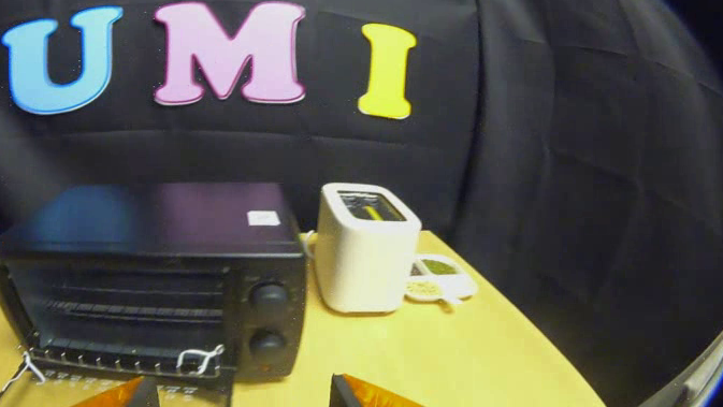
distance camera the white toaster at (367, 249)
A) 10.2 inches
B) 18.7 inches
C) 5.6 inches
B)
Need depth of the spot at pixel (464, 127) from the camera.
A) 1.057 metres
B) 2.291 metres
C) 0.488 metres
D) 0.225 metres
A)
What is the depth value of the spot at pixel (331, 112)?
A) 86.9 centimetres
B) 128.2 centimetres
A)
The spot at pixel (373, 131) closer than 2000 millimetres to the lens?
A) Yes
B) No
A)
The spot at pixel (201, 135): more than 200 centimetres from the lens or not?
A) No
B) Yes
A)
